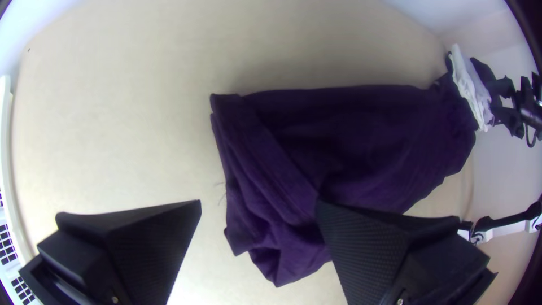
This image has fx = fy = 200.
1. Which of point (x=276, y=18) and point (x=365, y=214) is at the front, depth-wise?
Point (x=365, y=214)
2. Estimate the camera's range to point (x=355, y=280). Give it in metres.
0.063 m
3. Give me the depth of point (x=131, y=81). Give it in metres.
0.143 m
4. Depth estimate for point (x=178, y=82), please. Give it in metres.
0.155 m
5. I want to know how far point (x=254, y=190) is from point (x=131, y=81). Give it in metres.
0.148 m
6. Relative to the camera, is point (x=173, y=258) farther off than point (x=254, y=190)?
No
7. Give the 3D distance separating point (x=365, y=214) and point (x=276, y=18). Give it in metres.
0.220 m
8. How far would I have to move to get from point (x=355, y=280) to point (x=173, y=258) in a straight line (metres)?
0.082 m
